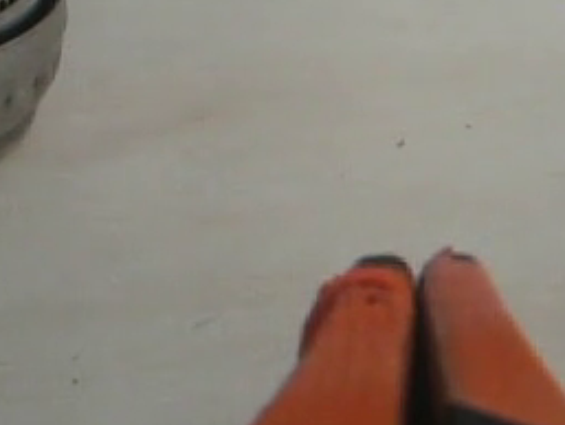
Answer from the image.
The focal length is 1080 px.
[INFO] the surface at (130,42) depth estimate: 57.9 cm.
[INFO] closer to camera (the surface at (36,47) vs the surface at (86,53)): The surface at (36,47).
[INFO] depth reading for the surface at (194,29): 58.6 cm.
[INFO] the surface at (453,38) depth estimate: 56.3 cm.
